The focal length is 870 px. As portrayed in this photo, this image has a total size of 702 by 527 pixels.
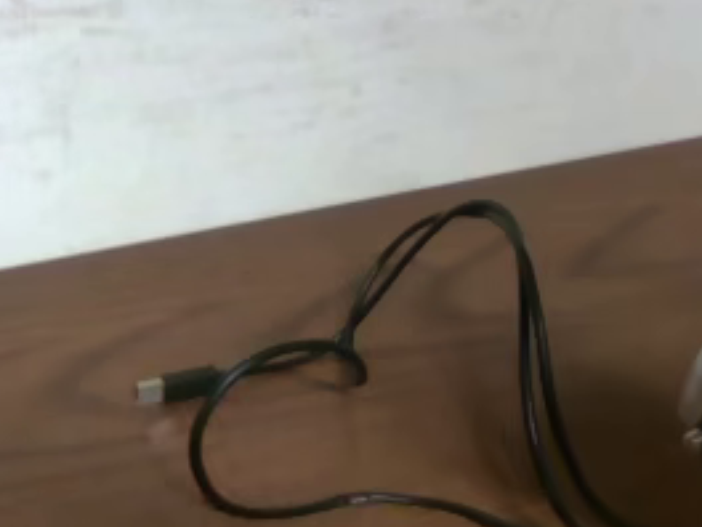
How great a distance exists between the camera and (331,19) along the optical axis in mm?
492

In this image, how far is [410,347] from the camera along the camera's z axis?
18.96 inches

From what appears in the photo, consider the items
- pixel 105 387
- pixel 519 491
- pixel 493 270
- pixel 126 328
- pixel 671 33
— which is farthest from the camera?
pixel 671 33

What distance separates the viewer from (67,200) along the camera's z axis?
50.3 centimetres

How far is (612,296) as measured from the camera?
524 millimetres

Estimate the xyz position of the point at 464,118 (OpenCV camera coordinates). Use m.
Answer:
(0.075, -0.094, 0.572)

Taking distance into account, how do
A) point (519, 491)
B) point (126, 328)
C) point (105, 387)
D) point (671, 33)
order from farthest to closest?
point (671, 33) > point (126, 328) > point (105, 387) > point (519, 491)

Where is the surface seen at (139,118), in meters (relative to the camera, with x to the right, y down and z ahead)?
(-0.113, -0.077, 0.487)

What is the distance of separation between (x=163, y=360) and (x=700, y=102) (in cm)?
44.9

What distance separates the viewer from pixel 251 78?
49.6cm

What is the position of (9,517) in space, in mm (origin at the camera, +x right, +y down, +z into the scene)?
(-150, 112, 386)

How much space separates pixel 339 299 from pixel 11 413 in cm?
18.4

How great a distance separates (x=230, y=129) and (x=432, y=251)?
14.4cm

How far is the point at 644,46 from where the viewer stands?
1.953 feet

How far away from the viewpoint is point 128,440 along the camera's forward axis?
422 mm

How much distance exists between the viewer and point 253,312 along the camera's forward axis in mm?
496

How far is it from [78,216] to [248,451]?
0.594 feet

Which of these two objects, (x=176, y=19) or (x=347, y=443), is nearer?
(x=347, y=443)

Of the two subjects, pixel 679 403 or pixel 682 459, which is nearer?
pixel 682 459

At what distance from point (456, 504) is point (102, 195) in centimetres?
26.6

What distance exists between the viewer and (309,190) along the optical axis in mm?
562

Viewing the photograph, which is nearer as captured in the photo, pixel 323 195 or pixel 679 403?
pixel 679 403

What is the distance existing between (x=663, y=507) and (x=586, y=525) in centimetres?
4.3
